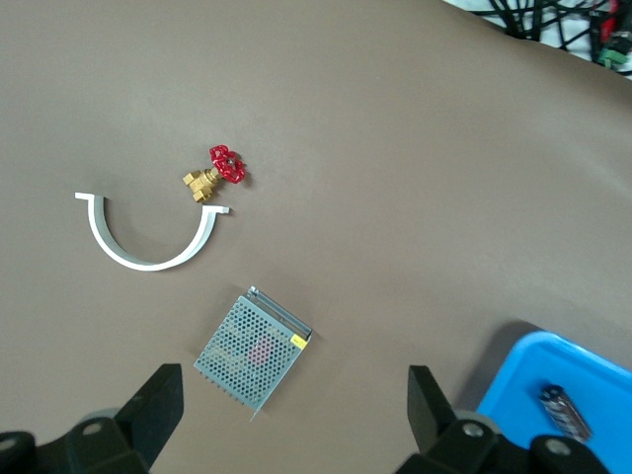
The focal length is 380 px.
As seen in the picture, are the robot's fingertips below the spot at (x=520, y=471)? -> no
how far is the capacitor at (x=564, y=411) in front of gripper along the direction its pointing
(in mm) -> ~269 mm
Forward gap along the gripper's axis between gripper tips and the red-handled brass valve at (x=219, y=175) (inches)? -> ~12.3 in
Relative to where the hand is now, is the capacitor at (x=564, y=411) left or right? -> right
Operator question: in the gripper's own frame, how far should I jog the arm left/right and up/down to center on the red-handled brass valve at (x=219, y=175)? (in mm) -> left 111 mm, up 116 mm
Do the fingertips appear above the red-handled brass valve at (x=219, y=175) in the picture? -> no
